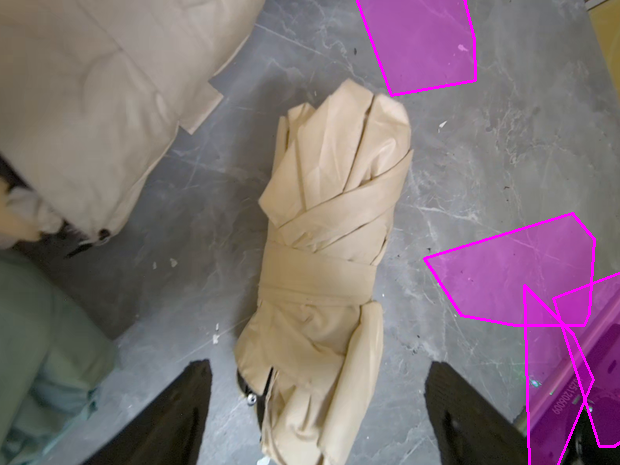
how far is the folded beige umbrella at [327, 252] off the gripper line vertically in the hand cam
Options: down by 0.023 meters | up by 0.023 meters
up by 0.023 meters
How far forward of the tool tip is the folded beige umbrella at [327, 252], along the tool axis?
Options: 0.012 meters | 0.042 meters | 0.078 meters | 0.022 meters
0.042 meters
